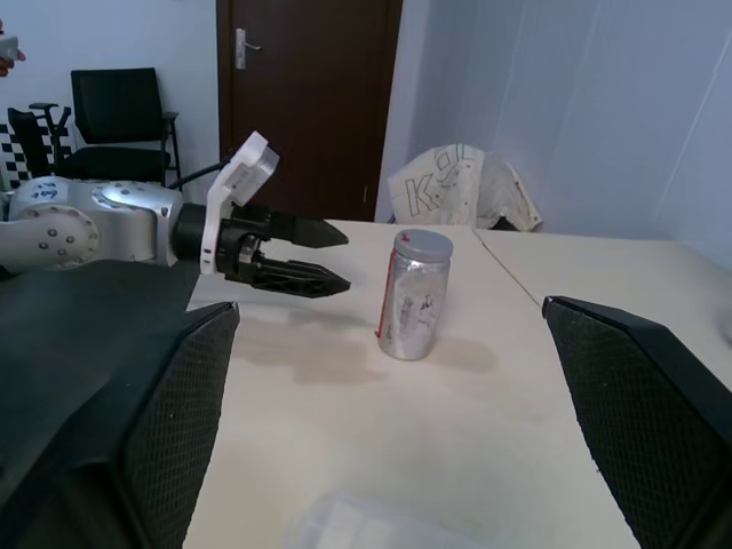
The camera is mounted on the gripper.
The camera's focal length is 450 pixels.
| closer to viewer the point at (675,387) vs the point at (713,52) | The point at (675,387). |
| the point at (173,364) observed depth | 7.0 cm. |
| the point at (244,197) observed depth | 34.9 cm. |
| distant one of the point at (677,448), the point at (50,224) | The point at (50,224). |
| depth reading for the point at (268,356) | 39.2 cm. |
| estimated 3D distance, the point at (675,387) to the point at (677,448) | 0.8 cm. |
